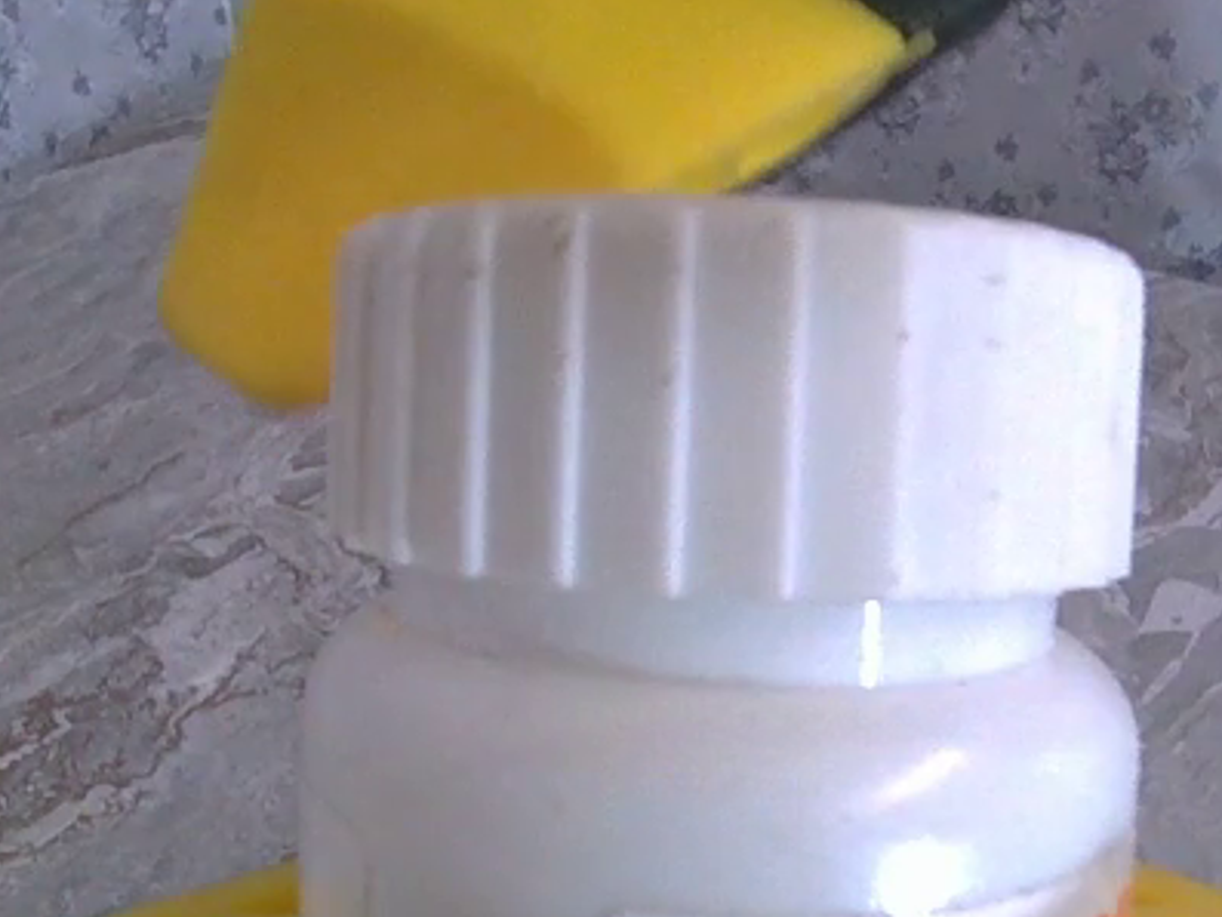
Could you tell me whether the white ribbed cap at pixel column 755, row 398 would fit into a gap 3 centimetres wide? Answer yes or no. yes
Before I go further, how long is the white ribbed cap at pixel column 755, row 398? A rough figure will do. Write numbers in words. four centimetres
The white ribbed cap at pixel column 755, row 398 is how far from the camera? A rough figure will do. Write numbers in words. five centimetres
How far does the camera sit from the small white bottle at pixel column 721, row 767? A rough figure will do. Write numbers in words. five centimetres
